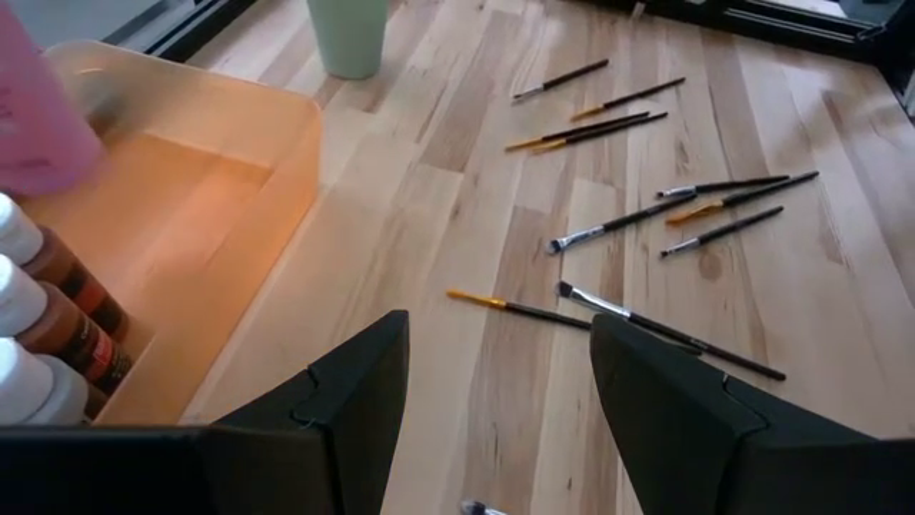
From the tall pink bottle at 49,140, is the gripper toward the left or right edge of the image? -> right
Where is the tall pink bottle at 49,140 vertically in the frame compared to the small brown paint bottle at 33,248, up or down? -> up
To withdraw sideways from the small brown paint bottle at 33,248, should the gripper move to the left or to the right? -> right
